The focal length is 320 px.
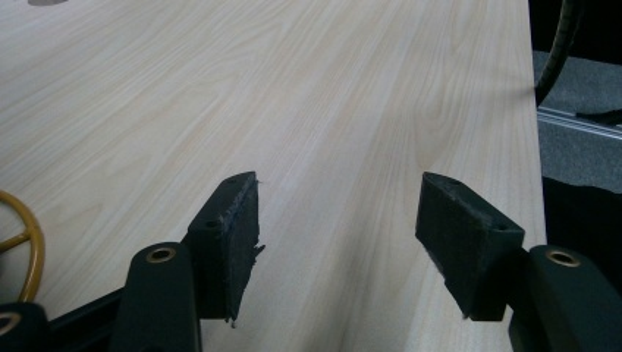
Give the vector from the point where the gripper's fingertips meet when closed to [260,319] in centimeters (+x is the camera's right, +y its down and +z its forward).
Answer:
(-3.3, 5.8, 2.9)

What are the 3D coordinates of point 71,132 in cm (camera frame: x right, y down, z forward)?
(-16.6, -3.0, 21.9)

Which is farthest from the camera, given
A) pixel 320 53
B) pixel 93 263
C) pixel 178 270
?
pixel 320 53

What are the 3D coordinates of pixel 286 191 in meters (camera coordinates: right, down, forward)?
(-0.013, 0.009, 0.187)

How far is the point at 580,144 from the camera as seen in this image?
1.176 metres

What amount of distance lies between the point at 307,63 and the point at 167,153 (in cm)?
14.0

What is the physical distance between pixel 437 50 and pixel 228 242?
289 millimetres

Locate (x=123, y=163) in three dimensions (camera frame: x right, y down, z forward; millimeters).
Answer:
(-118, -8, 201)

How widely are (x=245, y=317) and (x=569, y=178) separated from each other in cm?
130.7

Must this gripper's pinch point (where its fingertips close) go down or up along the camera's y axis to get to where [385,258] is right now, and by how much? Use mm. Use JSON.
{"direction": "down", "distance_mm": 35}

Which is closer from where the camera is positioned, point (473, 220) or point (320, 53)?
point (473, 220)

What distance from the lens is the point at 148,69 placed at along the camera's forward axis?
0.270 meters

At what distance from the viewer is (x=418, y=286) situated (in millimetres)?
151

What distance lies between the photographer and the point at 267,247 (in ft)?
0.538

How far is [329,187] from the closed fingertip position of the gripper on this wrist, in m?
0.077

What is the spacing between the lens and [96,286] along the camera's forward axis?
0.151m

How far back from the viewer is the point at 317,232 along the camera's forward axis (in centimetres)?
17.0

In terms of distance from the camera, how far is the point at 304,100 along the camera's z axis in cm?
24.2

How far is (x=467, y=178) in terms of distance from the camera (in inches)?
7.64

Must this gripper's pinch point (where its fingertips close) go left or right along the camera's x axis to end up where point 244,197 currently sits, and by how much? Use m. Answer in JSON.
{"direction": "left", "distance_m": 0.029}

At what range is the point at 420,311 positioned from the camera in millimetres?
143

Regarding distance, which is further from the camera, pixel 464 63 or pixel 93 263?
pixel 464 63

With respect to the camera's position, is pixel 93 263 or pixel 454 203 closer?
pixel 454 203

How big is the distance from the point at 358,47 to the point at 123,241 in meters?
0.245

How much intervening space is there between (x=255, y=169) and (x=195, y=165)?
3.9 cm

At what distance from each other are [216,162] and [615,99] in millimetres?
1814

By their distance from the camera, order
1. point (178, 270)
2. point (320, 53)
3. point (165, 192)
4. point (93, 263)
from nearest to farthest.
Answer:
1. point (178, 270)
2. point (93, 263)
3. point (165, 192)
4. point (320, 53)
